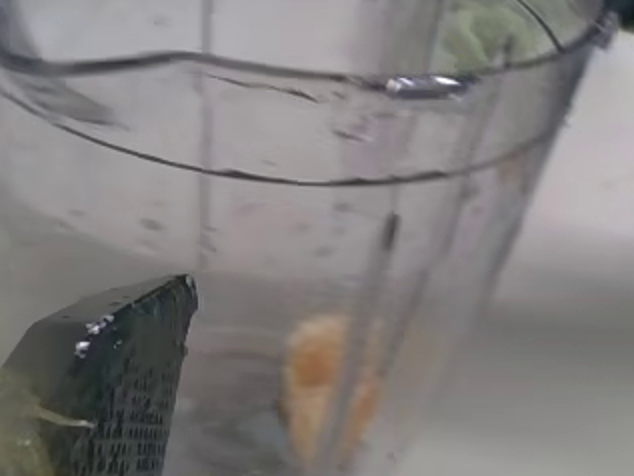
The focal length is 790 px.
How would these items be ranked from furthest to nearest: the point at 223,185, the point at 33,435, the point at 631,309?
the point at 631,309, the point at 223,185, the point at 33,435

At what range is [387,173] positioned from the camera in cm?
11.8

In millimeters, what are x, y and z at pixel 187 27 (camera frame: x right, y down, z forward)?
(-35, -58, 221)

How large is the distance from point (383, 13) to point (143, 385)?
0.535ft

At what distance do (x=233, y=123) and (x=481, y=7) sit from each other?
11.2 cm

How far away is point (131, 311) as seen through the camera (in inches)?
3.16

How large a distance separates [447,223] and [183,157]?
0.155 feet

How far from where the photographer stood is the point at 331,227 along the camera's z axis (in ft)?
0.412

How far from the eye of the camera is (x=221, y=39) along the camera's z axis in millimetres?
229

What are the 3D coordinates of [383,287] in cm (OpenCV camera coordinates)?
(1.2, 0.9, 14.1)

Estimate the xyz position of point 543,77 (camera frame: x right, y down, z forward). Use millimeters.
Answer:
(35, -25, 120)

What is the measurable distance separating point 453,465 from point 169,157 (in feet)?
0.642

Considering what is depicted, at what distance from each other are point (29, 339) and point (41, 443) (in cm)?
1.5

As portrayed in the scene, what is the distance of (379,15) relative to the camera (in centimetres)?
22.0

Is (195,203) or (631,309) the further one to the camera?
(631,309)

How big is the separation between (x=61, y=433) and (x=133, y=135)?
0.057 meters

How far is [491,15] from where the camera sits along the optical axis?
19.4 cm

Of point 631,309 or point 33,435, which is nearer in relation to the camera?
point 33,435

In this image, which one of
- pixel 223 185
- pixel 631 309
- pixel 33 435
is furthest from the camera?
pixel 631 309

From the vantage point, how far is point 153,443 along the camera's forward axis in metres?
0.086

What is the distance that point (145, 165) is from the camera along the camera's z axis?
4.58 inches

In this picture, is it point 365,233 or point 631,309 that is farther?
point 631,309

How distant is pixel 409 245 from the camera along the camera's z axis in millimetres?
134
